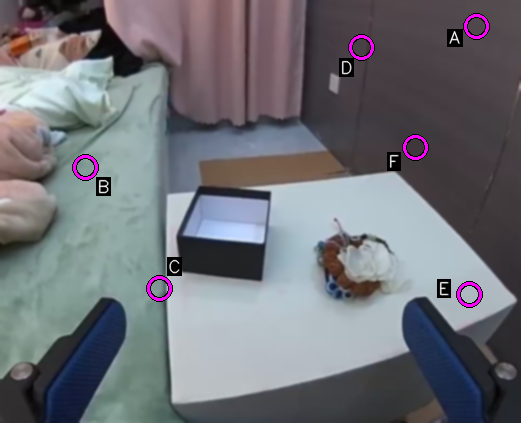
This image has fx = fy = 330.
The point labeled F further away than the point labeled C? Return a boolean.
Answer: true
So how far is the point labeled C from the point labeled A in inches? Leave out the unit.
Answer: 37.2
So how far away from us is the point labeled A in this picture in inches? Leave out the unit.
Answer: 25.2
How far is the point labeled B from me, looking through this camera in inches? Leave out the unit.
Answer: 24.6
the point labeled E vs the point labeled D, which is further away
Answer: point labeled D
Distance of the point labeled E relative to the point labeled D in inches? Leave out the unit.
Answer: 46.7
